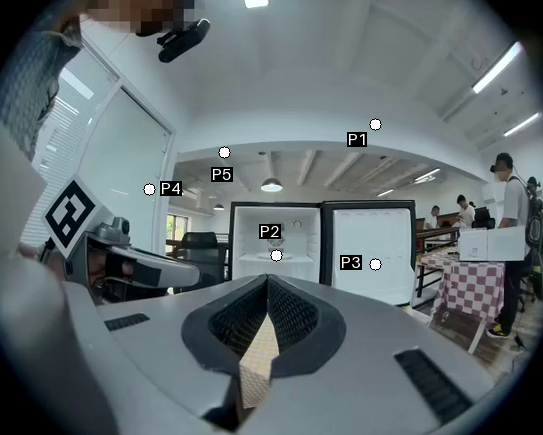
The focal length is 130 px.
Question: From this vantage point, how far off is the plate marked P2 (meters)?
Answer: 0.63 metres

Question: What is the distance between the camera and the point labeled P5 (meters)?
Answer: 1.60 metres

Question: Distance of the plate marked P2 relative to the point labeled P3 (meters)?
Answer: 0.43 metres

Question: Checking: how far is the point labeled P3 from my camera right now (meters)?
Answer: 0.44 metres

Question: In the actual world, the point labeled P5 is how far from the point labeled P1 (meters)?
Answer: 2.14 metres

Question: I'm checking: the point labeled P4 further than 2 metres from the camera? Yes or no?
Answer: no

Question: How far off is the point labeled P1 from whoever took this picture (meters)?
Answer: 1.37 metres

